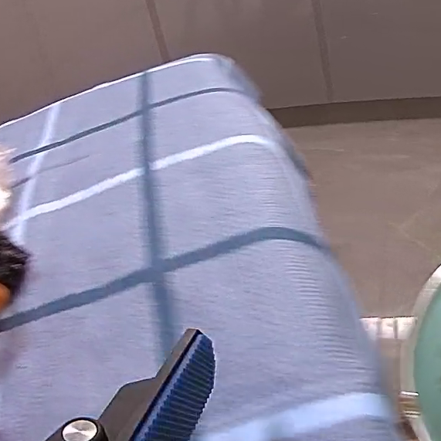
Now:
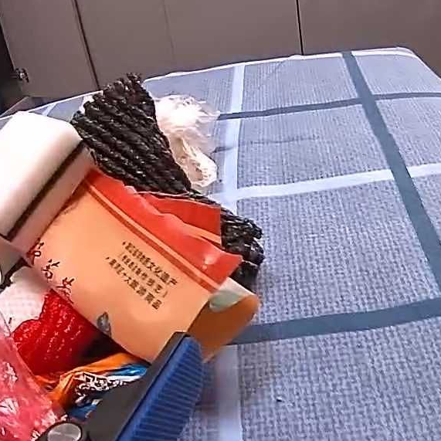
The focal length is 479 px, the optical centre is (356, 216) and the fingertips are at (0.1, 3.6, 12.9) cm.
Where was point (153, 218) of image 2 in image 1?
out of view
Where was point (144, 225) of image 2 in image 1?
out of view
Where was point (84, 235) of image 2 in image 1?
out of view
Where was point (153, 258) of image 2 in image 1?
out of view
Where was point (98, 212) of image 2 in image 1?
out of view
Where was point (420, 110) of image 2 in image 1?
[185, 109]
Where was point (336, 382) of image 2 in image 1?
[61, 348]
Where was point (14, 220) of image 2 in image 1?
out of view
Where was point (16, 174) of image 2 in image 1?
out of view
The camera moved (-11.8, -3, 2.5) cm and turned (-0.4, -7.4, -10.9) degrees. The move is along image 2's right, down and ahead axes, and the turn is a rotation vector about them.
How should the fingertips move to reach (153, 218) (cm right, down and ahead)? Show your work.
Same point in image 1: out of view, so can't triangulate
Depth by eye ≈ 16.4 cm
Right of the camera ≈ -7.5 cm
Down from the camera ≈ 0.1 cm
From the fingertips = (right, down, depth) - fingertips = (-7.5, 0.1, 16.4) - (0.1, 3.6, 12.9) = (-7.6, -3.5, 3.5) cm
Between the fingers? no
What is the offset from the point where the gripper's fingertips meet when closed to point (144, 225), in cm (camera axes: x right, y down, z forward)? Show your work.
Same point in image 1: out of view, so can't triangulate
Depth by eye ≈ 16.4 cm
Right of the camera ≈ -7.8 cm
Down from the camera ≈ 0.3 cm
From the fingertips = (right, down, depth) - fingertips = (-7.8, 0.3, 16.4) - (0.1, 3.6, 12.9) = (-7.9, -3.3, 3.5) cm
Between the fingers? no
